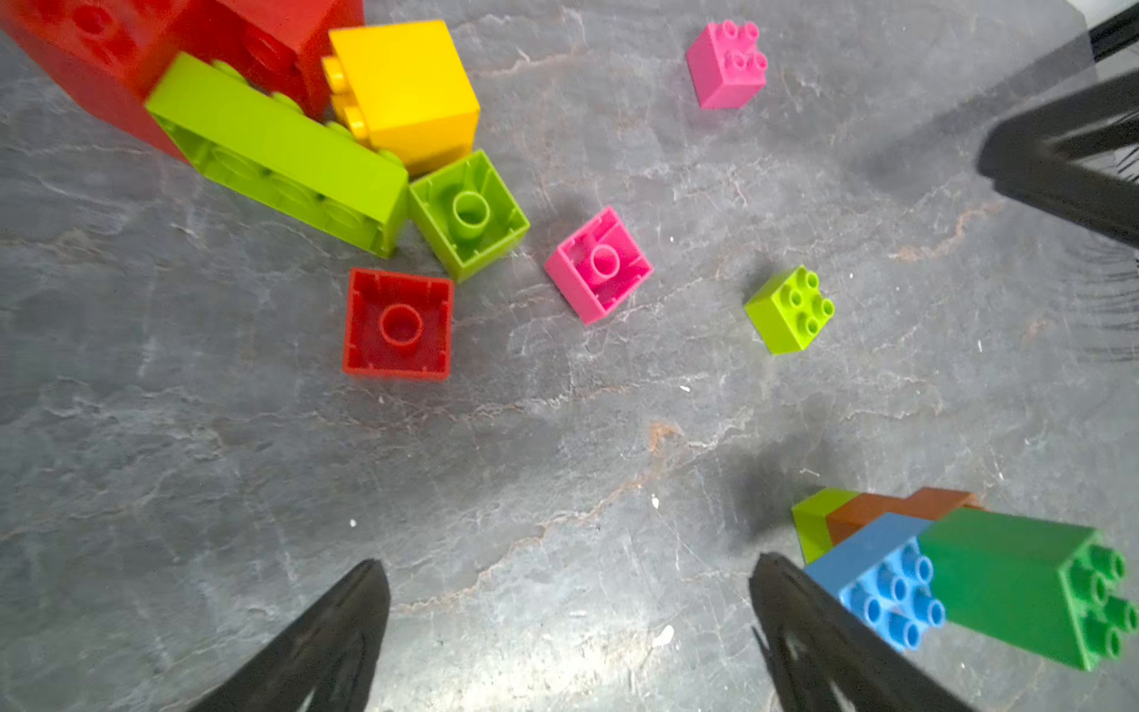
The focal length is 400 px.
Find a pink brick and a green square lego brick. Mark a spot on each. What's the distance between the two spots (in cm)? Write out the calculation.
Pink brick: at (725, 60), depth ≈ 20.8 cm
Green square lego brick: at (789, 310), depth ≈ 20.1 cm
Gap across the image ≈ 12.6 cm
Depth gap = 20.8 - 20.1 = 0.7 cm
Straight-line distance = sqrt(gap across the image^2 + depth gap^2) = sqrt(12.6^2 + 0.7^2) = 12.6 cm
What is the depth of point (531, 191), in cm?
17.9
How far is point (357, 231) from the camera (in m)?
0.14
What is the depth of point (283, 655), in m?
0.07
